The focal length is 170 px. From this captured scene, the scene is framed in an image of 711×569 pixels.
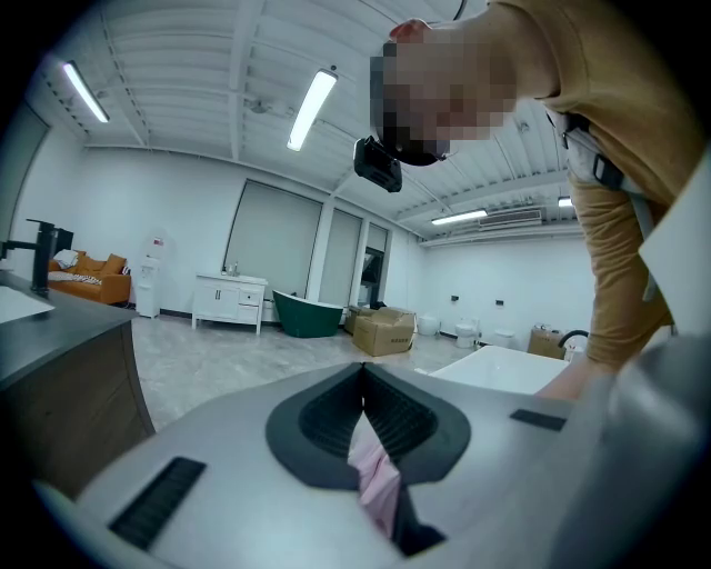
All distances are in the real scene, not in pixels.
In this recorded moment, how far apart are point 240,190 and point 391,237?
348.4 centimetres

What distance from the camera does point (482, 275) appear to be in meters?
3.52

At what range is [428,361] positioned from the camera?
2.26m

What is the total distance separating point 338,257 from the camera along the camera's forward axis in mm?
3614

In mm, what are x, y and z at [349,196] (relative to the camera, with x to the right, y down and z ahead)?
(-223, -1819, 3289)

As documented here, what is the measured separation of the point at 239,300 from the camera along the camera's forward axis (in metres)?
2.08

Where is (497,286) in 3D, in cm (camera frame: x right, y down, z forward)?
(314.3, 8.1, 322.7)

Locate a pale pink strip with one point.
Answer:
(376, 485)

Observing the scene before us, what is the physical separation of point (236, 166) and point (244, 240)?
1.41m

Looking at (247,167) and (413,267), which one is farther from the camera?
(413,267)

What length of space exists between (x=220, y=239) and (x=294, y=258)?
1.37 m

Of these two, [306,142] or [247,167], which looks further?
[247,167]

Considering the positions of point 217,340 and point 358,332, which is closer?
point 217,340

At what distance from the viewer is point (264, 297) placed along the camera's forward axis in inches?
111.34

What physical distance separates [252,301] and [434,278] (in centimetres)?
445.7

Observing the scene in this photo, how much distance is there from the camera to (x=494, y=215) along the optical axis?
2.64 m

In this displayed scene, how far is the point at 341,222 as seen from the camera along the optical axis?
11.801ft

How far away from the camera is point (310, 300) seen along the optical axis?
125.96 inches
